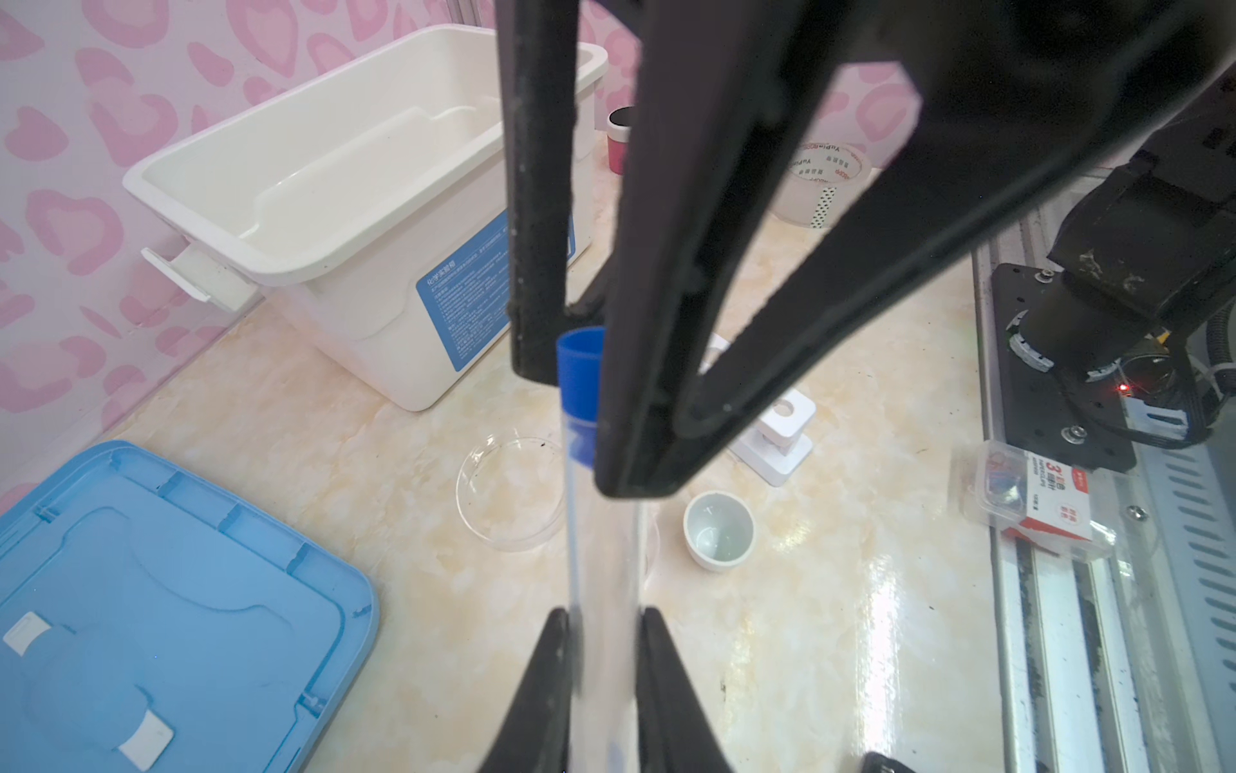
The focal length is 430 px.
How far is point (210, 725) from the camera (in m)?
0.258
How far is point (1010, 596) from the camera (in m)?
0.267
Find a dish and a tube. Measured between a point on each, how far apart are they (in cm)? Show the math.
Dish: pixel (512, 491), depth ≈ 33.4 cm
Tube: pixel (602, 569), depth ≈ 7.5 cm
Offset in the image plane ≈ 8.4 cm
Depth offset = 33.4 - 7.5 = 25.9 cm
Distance = √(offset in the image plane² + depth offset²) = √(8.4² + 25.9²) = 27.2 cm
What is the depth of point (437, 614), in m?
0.288
